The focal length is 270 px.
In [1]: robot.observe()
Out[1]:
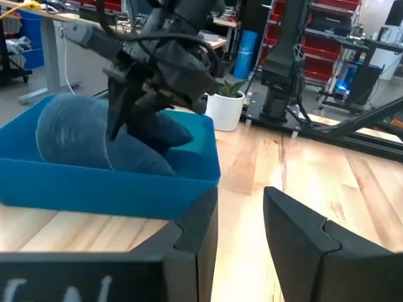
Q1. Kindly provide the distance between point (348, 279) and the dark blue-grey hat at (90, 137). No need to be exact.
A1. Around 30 cm

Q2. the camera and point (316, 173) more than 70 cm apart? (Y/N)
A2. N

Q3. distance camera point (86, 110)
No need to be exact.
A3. Around 31 cm

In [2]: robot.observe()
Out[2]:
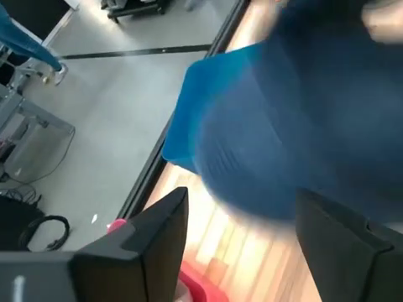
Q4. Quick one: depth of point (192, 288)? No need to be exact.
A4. Around 33 cm

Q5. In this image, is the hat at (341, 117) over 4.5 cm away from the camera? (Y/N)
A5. Y

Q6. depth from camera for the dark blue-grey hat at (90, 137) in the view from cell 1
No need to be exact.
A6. Around 31 cm

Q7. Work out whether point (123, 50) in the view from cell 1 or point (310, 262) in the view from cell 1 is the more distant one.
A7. Point (123, 50) in the view from cell 1

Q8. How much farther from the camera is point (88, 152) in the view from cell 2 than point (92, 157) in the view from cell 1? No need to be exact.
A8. 195 cm

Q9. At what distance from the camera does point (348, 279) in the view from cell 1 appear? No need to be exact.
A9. Around 5 cm

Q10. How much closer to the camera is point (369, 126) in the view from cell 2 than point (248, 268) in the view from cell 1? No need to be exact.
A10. 18 cm

